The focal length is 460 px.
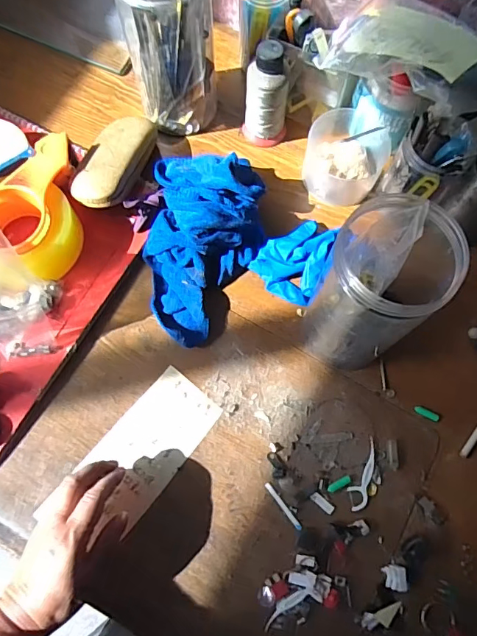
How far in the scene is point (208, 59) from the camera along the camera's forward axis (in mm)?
551

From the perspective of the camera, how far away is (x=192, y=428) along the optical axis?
489 millimetres

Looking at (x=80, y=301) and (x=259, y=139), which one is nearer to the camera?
(x=80, y=301)

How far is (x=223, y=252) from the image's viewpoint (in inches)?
20.74

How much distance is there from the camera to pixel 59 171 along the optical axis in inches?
20.19

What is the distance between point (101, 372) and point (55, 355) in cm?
5.2

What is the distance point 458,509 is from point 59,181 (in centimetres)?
55.0

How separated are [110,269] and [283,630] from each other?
0.41 metres

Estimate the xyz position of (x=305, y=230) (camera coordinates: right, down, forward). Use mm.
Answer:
(81, -105, 553)

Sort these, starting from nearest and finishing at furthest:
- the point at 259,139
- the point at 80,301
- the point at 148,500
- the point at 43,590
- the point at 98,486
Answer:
the point at 43,590
the point at 98,486
the point at 148,500
the point at 80,301
the point at 259,139

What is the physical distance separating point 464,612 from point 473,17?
0.61 meters

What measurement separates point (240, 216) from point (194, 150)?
0.16 m

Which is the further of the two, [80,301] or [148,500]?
[80,301]

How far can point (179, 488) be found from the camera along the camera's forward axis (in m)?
0.46

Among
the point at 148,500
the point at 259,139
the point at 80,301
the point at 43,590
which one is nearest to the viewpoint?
the point at 43,590

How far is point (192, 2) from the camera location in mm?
453

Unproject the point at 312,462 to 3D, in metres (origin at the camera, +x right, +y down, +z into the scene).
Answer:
(0.077, 0.150, 0.480)

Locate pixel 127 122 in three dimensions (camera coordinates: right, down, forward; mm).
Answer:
(-139, -245, 579)

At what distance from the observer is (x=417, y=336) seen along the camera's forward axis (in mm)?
524

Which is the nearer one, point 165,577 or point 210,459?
point 165,577

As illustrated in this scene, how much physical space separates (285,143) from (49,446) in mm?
465

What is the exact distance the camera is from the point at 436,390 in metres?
0.51

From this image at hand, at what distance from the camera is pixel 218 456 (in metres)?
0.48
